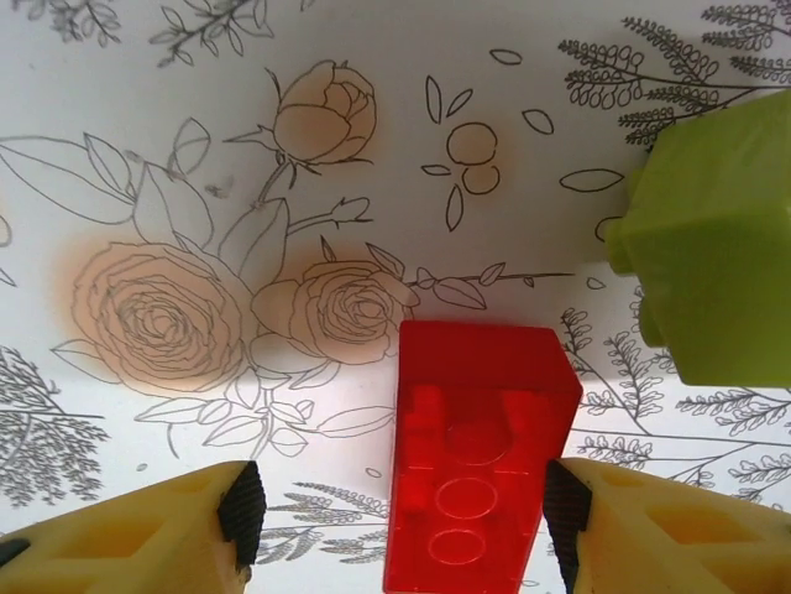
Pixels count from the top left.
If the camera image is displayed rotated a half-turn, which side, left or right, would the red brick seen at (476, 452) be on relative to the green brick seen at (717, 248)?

right

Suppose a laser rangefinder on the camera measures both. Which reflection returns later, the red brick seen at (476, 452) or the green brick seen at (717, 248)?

the red brick

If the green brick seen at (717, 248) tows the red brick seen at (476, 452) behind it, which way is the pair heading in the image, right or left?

right

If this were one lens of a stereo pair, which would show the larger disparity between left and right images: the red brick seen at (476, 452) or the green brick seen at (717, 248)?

the green brick

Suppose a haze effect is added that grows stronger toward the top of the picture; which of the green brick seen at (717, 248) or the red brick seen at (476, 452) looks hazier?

the green brick

